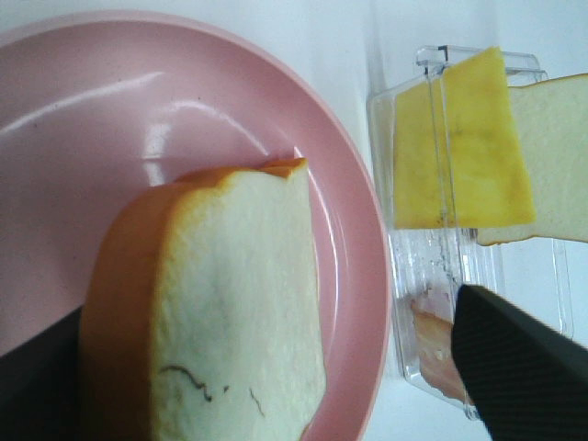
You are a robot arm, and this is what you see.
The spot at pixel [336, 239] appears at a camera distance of 22.7 cm.
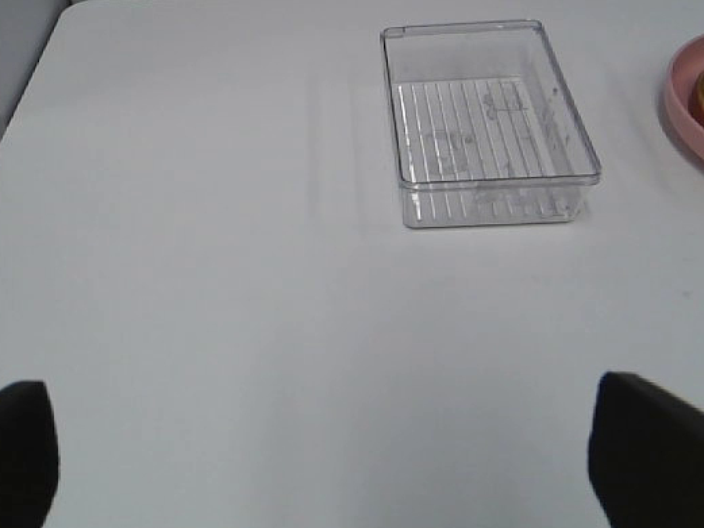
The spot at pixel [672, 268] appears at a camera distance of 45.9 cm.
